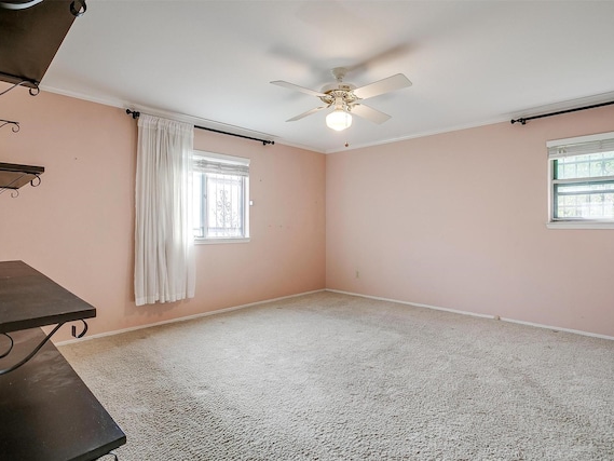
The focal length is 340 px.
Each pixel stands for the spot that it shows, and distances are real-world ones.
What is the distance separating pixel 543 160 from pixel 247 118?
3431mm

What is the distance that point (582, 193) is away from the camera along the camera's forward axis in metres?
3.62

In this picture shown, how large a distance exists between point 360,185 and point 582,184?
9.32ft

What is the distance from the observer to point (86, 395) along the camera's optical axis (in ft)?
3.37

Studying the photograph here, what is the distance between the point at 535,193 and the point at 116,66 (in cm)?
436

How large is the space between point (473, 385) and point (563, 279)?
2.11 metres

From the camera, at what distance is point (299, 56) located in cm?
263

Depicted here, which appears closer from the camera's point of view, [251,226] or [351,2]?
[351,2]

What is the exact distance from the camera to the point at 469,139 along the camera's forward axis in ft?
14.2

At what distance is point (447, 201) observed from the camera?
179 inches

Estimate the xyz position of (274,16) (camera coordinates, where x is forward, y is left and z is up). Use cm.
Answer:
(214, 20, 133)

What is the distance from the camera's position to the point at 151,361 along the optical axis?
2940 mm

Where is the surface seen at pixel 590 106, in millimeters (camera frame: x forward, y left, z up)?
(3457, -2927, 1280)

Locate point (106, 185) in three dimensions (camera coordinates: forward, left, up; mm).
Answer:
(3643, 2086, 472)

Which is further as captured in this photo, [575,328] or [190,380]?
[575,328]

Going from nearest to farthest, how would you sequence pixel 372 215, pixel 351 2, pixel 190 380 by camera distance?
pixel 351 2, pixel 190 380, pixel 372 215

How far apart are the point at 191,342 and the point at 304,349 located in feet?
3.69

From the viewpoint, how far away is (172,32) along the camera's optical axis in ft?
7.76

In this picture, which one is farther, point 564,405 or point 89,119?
point 89,119

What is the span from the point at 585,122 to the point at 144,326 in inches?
206

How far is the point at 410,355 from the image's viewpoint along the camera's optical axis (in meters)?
3.01

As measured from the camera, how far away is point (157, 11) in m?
2.13

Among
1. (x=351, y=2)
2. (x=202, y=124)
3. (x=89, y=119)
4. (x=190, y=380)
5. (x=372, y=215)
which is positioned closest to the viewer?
(x=351, y=2)
